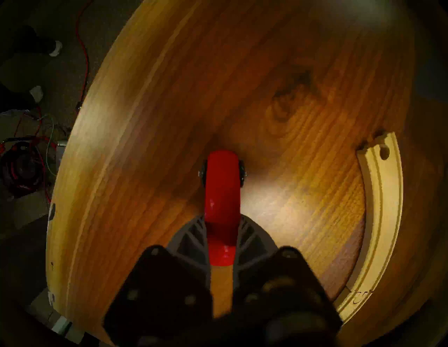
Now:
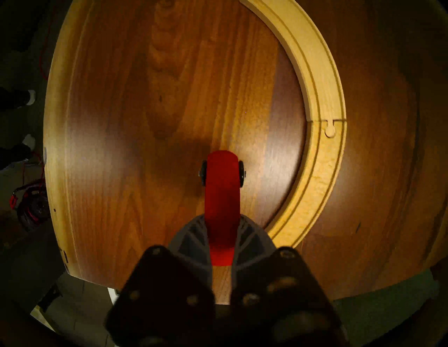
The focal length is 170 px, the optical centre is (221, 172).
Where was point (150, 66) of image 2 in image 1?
hidden
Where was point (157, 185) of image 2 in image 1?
hidden
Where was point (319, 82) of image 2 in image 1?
[374, 263]
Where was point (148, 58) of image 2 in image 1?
hidden
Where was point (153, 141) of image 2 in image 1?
hidden
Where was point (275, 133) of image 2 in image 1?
hidden
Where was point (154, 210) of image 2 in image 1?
hidden
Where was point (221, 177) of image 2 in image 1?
moved
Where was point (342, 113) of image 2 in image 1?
[373, 285]
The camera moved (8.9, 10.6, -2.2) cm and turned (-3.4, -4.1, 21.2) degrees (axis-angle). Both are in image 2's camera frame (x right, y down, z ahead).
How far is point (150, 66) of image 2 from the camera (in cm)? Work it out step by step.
Same point in image 1: hidden, so can't triangulate
Depth: about 15.5 cm
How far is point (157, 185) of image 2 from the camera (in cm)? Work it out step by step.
Same point in image 1: hidden, so can't triangulate
Depth: about 18.1 cm
